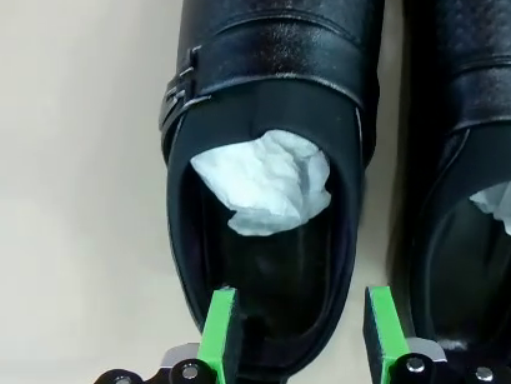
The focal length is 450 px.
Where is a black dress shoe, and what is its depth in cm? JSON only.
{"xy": [281, 20], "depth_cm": 14.1}
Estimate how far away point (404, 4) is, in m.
0.206
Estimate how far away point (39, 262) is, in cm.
26.0
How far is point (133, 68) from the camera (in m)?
0.221
